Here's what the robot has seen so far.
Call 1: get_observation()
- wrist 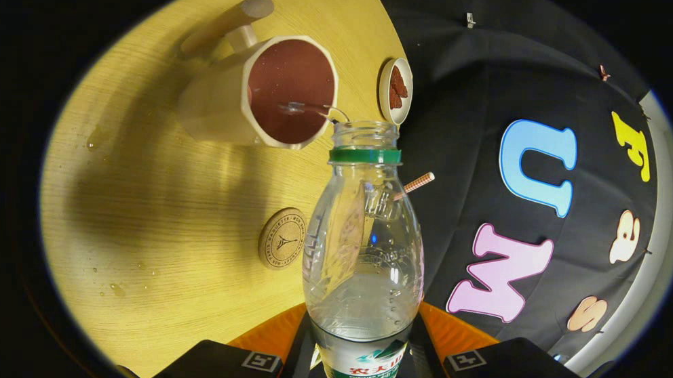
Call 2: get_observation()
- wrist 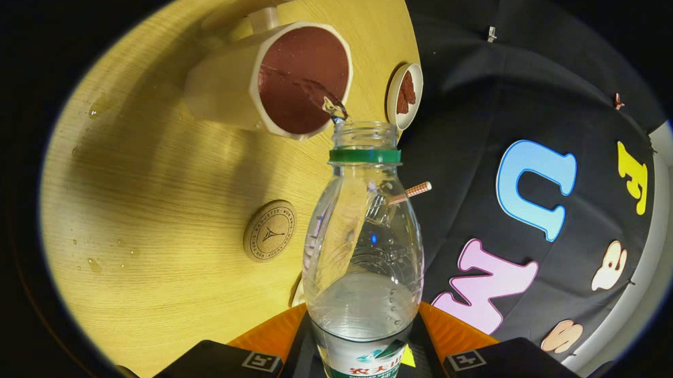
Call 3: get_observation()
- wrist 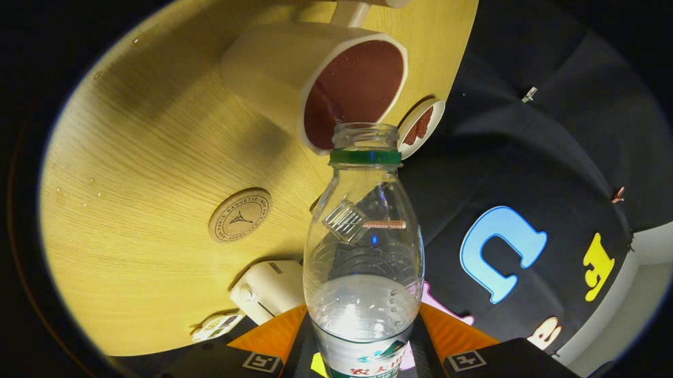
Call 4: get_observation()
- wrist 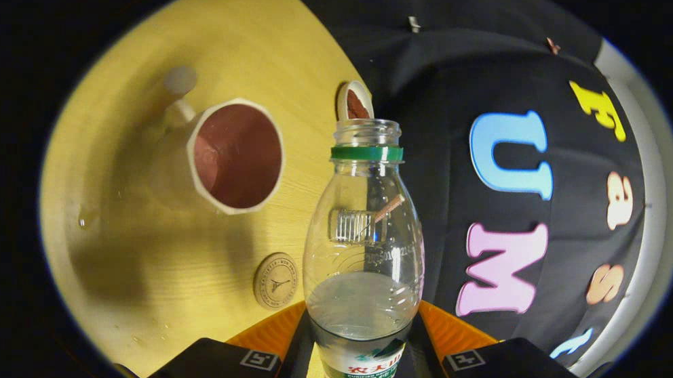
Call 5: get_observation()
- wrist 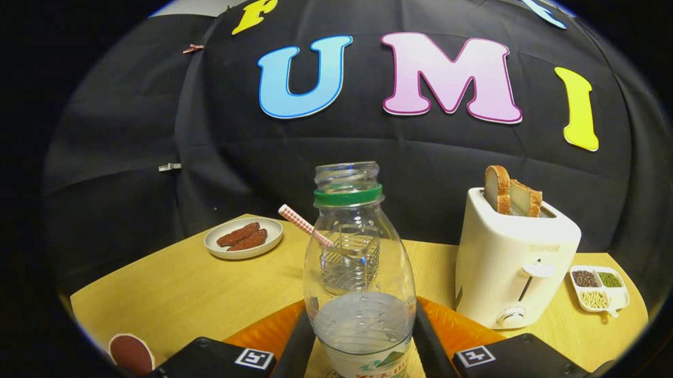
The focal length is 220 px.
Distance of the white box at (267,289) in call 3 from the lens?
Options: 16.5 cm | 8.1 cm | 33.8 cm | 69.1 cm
33.8 cm

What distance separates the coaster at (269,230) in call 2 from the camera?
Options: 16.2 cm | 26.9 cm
26.9 cm

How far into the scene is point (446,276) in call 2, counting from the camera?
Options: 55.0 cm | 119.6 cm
55.0 cm

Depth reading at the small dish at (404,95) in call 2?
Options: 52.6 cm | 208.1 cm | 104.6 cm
52.6 cm

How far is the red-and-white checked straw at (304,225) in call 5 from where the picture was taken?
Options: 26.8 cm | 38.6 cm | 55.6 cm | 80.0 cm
26.8 cm

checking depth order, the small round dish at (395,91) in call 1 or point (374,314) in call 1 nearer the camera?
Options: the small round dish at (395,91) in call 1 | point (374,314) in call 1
point (374,314) in call 1

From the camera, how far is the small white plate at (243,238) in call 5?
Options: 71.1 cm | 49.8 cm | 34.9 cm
49.8 cm

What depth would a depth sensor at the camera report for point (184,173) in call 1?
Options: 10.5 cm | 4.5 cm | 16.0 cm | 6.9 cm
16.0 cm

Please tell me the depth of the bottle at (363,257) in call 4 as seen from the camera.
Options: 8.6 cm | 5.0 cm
8.6 cm

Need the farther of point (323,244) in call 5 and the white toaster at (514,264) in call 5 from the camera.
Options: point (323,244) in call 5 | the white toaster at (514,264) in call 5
the white toaster at (514,264) in call 5

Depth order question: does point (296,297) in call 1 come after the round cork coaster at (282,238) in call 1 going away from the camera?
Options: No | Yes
Yes

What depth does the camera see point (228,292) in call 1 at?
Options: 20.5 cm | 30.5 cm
20.5 cm

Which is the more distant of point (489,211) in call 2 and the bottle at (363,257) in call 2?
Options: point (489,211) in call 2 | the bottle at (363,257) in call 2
point (489,211) in call 2

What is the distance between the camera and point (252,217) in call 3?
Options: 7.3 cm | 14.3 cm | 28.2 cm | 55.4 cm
28.2 cm

